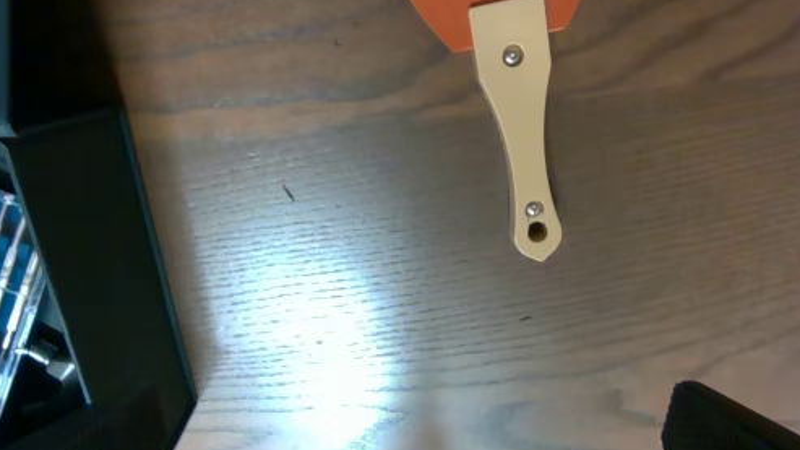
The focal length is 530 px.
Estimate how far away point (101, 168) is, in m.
0.241
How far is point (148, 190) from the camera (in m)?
0.274
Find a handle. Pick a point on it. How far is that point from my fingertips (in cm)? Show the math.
Where the fingertips would meet: pixel (409, 425), depth ≈ 9.5 cm
Handle: pixel (507, 21), depth ≈ 23.2 cm
Forward = object depth - fingertip depth = 23.2 - 9.5 = 13.7 cm
Right of the fingertips ≈ 4.3 cm
Down from the fingertips ≈ -12.8 cm
Straight-line distance = √(forward² + right² + down²) = √(13.7² + 4.3² + (-12.8)²) = 19.2 cm
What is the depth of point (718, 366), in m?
0.318
